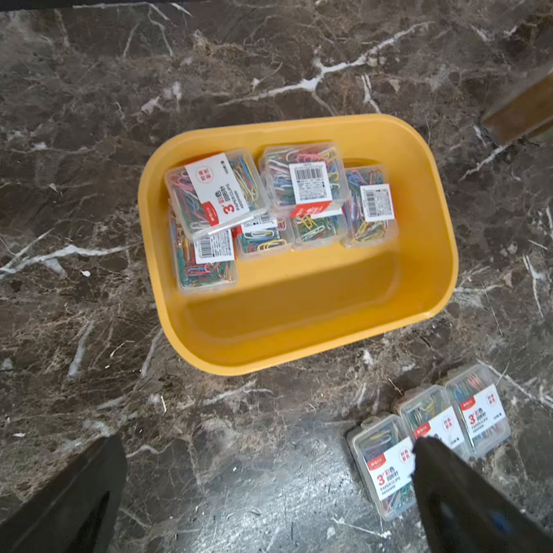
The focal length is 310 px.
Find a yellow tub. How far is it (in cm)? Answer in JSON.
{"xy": [312, 300], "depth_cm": 29.1}
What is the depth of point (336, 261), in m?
0.30
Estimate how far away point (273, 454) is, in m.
0.27
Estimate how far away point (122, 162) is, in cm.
26.9
